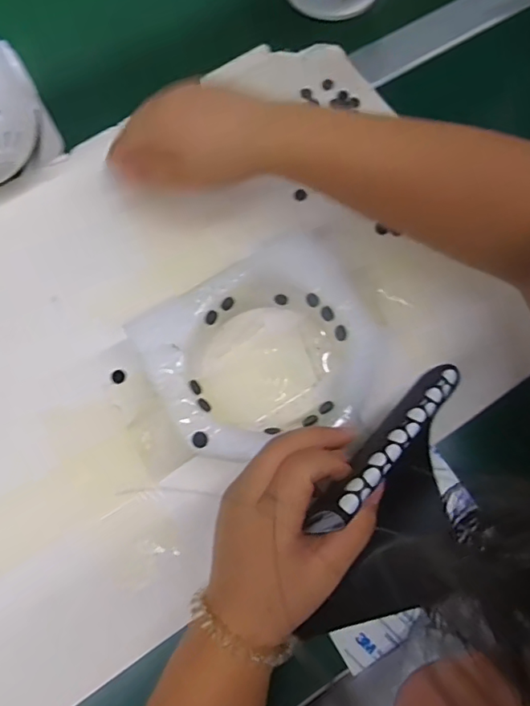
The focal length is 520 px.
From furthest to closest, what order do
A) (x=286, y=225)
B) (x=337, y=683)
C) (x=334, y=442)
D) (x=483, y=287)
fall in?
(x=286, y=225) > (x=483, y=287) > (x=337, y=683) > (x=334, y=442)

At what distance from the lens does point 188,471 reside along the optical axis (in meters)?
0.343

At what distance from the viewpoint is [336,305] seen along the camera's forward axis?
34.9 cm

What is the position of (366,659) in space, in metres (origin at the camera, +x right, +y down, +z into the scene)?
(0.062, 0.186, 0.317)

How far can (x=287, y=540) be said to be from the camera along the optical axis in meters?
0.253

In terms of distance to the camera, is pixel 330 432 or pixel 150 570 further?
pixel 150 570

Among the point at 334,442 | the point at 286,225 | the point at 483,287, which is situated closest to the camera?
the point at 334,442

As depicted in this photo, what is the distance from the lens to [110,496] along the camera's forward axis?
13.75 inches

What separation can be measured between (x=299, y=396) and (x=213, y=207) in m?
0.169

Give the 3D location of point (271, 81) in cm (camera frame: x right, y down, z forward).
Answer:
(0.5, -22.4, 43.3)

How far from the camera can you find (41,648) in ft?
1.059

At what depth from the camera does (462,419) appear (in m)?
0.402

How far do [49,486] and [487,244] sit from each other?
0.328 meters

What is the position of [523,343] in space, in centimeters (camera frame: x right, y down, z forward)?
(17.4, -0.6, 35.3)

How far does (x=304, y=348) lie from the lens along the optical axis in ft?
1.240

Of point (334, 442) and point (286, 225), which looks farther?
point (286, 225)

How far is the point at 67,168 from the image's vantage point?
41.8 cm

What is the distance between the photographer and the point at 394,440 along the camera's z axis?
0.891 ft

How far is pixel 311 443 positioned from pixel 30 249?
279mm

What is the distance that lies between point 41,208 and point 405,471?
0.339 metres

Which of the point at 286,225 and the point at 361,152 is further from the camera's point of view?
the point at 286,225

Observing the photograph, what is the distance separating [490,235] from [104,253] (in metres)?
0.275

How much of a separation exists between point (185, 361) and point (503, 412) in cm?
23.8
